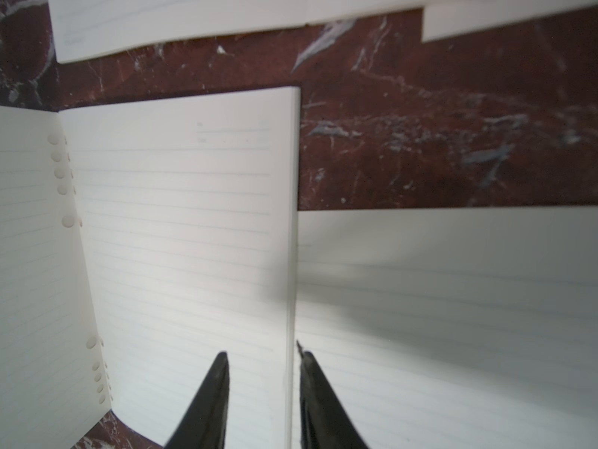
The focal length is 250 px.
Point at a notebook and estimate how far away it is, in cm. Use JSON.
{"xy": [103, 226], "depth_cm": 16.3}
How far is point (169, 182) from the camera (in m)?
0.13
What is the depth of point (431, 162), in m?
0.09
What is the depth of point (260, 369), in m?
0.14
